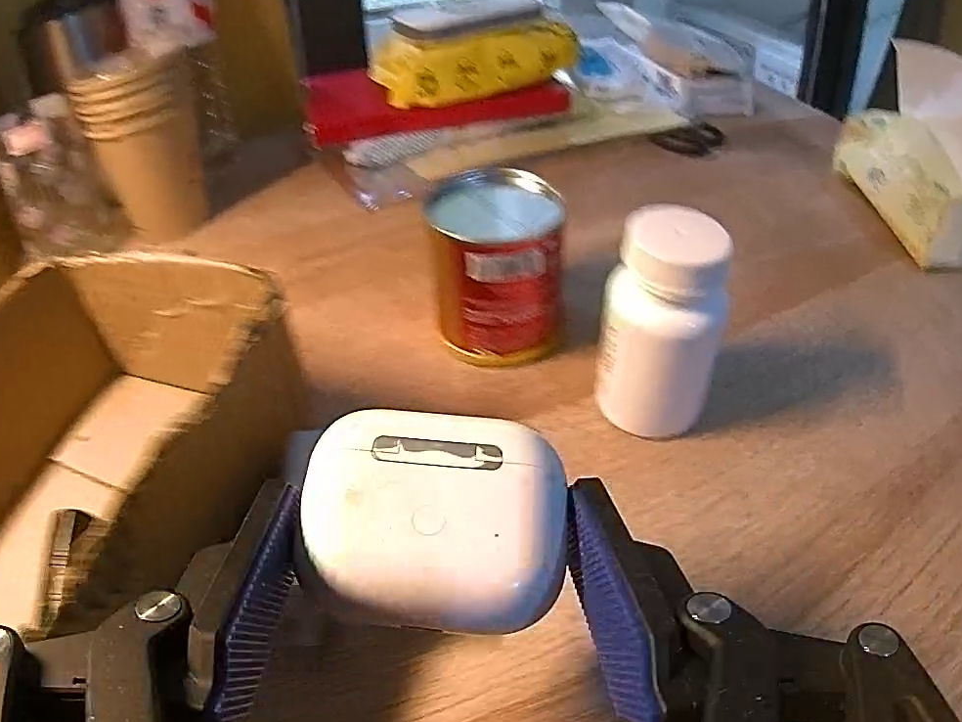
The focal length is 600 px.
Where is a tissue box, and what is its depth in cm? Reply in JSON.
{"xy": [930, 192], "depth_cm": 25.1}
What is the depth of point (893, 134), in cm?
28.6
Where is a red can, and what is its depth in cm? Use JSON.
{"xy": [500, 270], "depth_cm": 21.7}
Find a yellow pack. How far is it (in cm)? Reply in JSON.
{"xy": [470, 69], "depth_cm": 37.0}
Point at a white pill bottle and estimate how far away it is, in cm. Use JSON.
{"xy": [666, 319], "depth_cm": 17.8}
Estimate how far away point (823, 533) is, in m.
0.168
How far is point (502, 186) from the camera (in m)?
0.235
